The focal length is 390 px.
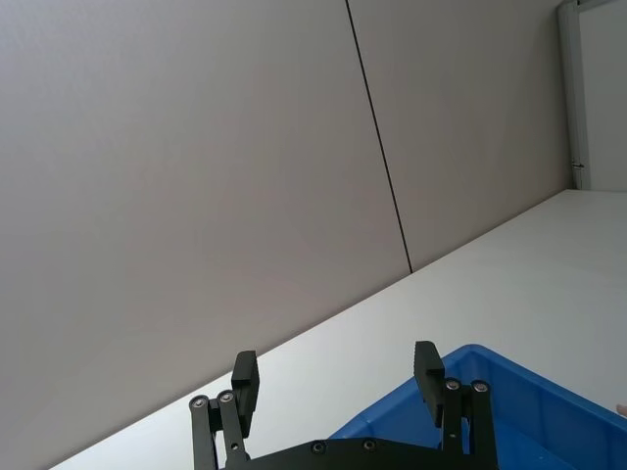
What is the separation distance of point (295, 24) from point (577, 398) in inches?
19.59

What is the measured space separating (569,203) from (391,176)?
0.395 m

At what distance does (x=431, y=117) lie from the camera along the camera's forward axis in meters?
0.621

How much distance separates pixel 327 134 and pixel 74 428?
481 millimetres

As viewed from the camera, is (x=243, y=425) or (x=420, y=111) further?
(x=420, y=111)

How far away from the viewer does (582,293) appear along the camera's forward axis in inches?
18.86

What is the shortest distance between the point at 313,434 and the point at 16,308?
0.337 meters

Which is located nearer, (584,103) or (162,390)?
(162,390)

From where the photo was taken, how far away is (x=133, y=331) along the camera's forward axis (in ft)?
1.512

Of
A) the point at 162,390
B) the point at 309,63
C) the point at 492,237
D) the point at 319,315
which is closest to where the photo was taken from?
the point at 162,390

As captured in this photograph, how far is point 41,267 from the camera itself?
410 mm

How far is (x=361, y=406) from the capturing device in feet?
1.314

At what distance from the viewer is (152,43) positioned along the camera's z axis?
43.2cm

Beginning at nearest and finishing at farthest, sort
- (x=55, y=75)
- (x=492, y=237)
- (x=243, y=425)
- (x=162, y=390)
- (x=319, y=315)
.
(x=243, y=425), (x=55, y=75), (x=162, y=390), (x=319, y=315), (x=492, y=237)

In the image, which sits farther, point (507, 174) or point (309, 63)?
point (507, 174)

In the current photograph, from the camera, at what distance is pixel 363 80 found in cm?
55.9

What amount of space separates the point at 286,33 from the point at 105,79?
22.7cm

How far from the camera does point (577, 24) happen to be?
668mm

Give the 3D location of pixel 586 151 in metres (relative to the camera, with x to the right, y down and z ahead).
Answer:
(0.514, -0.148, 0.724)

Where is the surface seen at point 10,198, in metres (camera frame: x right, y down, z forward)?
(-0.312, -0.032, 0.392)

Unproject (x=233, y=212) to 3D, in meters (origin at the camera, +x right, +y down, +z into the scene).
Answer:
(-0.105, -0.021, 0.500)

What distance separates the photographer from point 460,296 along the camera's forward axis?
543mm

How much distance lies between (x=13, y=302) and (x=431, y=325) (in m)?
0.481
